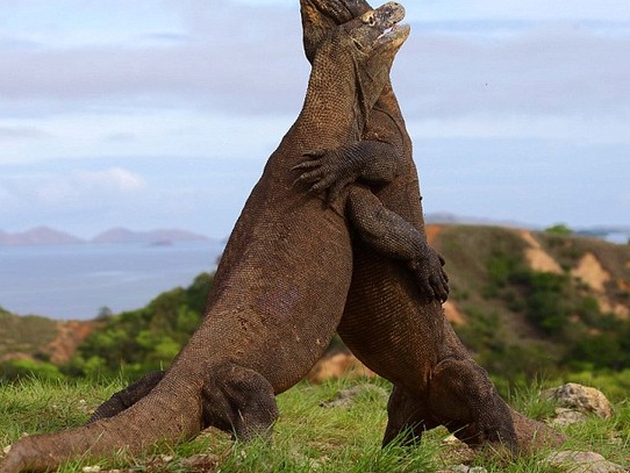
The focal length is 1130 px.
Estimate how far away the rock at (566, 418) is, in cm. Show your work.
Edges: (545, 420), (587, 417)
Actual span: about 36.4 cm
Apparent span = sqrt((587 - 545)^2 + (420 - 417)^2) = 42 px
Depth = focal length * actual span / apparent span = 1130 * 36.4 / 42 = 979.3 cm
